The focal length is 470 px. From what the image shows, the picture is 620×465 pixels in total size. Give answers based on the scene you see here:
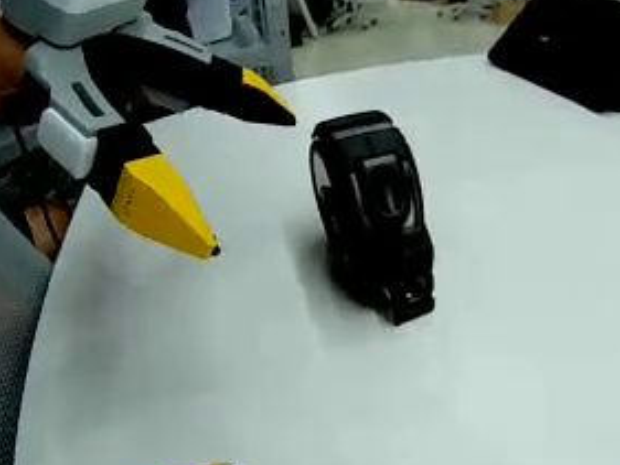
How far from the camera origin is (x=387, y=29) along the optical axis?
3.887 metres

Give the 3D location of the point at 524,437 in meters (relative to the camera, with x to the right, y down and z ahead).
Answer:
(0.085, 0.087, 0.167)

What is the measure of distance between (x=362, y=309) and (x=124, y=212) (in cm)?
13.8

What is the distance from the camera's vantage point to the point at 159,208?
0.161 metres

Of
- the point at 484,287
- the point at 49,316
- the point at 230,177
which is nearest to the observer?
the point at 484,287

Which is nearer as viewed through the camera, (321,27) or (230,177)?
(230,177)

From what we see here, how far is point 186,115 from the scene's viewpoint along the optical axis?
1.876 feet

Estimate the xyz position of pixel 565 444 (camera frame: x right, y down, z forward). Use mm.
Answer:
(101, 90, 158)

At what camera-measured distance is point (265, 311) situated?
260mm

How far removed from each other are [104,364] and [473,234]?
240mm

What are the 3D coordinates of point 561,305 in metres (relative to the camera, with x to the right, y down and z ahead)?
(0.133, 0.040, 0.221)

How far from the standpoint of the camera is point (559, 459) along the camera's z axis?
15.4 cm

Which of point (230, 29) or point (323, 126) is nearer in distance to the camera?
point (323, 126)

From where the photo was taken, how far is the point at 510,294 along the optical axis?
0.772 feet

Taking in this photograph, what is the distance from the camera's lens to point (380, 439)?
18.3 cm

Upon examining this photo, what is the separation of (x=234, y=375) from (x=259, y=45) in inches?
38.33

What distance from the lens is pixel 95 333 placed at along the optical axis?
271 millimetres

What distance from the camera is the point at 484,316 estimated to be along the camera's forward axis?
8.94 inches

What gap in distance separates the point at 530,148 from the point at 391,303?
8.96 inches

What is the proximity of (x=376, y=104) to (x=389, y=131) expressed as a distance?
27.4cm

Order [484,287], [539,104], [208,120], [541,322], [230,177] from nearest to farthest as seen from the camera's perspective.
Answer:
[541,322], [484,287], [230,177], [539,104], [208,120]

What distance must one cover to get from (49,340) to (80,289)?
0.049 metres

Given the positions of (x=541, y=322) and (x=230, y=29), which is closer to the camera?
(x=541, y=322)
